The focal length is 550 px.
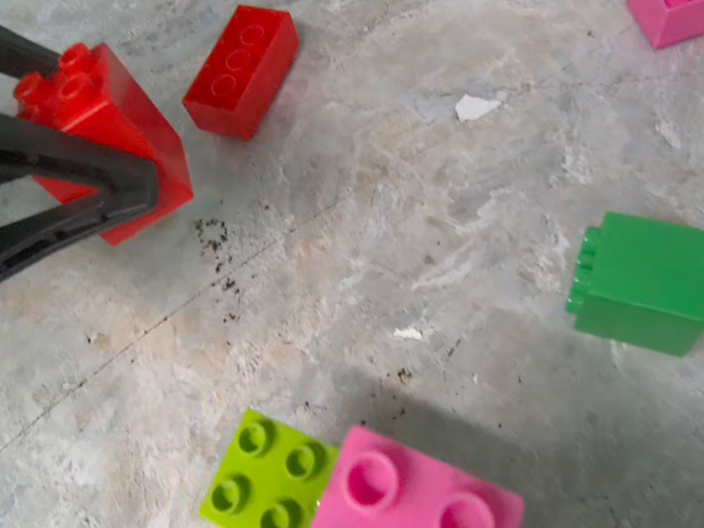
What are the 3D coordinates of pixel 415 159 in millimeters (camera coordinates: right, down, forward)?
(30, -45, 265)

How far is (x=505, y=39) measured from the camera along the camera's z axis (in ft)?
0.955

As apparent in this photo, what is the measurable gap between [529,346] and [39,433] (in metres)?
0.208

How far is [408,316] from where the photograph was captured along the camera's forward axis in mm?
229

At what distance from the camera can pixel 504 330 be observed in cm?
22.0

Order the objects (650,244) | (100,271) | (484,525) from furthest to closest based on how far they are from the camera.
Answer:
(100,271) → (650,244) → (484,525)

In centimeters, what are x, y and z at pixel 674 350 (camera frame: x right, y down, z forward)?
(11.8, 3.0, 20.1)

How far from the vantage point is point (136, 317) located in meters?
0.247

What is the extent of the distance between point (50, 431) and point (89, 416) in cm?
1.8

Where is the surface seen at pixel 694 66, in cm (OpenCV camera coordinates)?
(15.9, -8.5, 26.5)

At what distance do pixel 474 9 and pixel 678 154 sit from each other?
0.415 feet

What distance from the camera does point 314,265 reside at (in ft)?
0.804

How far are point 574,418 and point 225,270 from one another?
156mm

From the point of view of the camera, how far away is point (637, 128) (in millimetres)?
255

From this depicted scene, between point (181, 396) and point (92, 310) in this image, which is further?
point (92, 310)

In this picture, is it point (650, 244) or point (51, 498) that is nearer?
point (650, 244)

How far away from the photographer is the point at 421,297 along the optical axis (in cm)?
23.2

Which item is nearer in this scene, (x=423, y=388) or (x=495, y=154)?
(x=423, y=388)

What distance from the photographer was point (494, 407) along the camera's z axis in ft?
0.681

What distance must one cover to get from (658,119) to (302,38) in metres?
0.184

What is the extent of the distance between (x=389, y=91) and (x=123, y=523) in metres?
0.220

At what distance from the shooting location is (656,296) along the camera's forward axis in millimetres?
186

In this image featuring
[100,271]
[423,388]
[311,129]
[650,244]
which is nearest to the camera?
[650,244]
